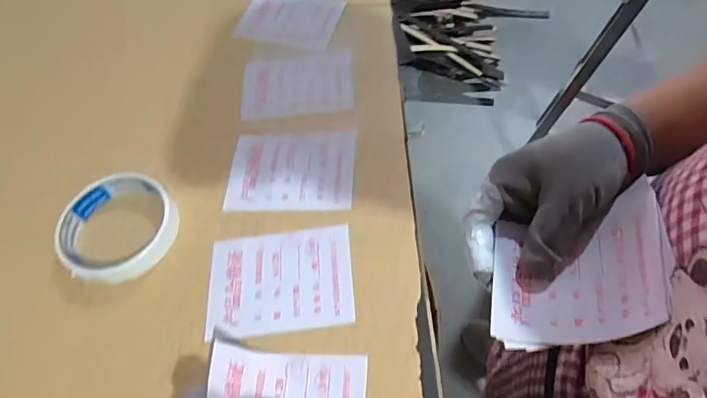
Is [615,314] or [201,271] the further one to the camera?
[201,271]

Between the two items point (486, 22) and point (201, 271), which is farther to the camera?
point (486, 22)

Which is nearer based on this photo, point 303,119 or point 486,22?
point 303,119

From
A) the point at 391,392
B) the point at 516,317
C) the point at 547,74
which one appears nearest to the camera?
the point at 516,317

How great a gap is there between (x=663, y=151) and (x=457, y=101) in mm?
1273

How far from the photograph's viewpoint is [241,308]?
0.349 meters

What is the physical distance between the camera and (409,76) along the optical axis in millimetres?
1562

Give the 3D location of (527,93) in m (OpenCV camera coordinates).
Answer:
(0.578, -0.351, 1.514)

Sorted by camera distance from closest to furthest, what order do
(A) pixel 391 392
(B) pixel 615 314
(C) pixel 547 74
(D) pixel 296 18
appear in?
(B) pixel 615 314 → (A) pixel 391 392 → (D) pixel 296 18 → (C) pixel 547 74

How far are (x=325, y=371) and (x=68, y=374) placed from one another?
17.9cm

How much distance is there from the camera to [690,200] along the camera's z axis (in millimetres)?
220

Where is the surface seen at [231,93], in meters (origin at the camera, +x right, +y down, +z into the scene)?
(-0.118, -0.103, 0.464)

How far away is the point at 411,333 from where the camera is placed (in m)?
0.331

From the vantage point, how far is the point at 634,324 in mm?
236

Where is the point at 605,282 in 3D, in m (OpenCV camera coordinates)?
(0.145, 0.048, 0.264)

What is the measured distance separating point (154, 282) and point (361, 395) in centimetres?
18.3

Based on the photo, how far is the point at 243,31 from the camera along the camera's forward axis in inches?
19.36

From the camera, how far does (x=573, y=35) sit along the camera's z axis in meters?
1.646

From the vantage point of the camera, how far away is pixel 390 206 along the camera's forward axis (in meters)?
0.377

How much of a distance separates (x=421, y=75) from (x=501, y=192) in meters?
1.346

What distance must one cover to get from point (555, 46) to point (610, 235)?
1.549 meters

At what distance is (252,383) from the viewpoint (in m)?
0.314

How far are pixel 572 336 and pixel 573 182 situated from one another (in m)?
0.089
